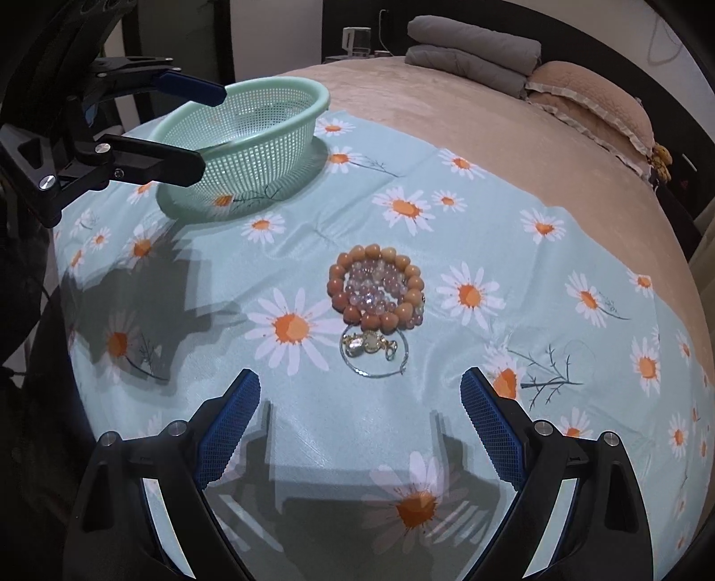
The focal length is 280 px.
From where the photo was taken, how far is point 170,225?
22.0 centimetres

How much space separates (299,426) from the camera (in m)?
0.136

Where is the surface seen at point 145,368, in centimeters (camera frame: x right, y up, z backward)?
(-15.0, -5.0, -14.8)

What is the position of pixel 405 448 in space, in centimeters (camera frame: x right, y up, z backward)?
(2.7, -8.3, -13.3)

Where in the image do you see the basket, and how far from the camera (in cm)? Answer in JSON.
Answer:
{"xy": [250, 148], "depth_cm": 18.6}

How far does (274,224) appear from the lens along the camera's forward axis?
0.735 ft

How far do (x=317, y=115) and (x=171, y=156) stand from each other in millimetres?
170

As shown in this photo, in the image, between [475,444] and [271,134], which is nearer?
[475,444]

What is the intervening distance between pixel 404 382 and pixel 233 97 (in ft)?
1.295

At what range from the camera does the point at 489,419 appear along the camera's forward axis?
0.085m

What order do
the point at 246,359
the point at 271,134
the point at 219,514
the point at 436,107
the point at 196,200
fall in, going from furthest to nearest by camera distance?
the point at 436,107
the point at 196,200
the point at 271,134
the point at 246,359
the point at 219,514

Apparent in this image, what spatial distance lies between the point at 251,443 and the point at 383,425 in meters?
0.074

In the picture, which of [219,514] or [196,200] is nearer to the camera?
[219,514]

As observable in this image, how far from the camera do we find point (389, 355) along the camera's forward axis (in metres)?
0.166

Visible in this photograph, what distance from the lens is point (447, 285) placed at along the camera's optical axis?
0.200 meters

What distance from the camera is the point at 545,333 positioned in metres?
0.173

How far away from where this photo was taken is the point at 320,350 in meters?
0.165

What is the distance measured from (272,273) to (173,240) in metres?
0.114
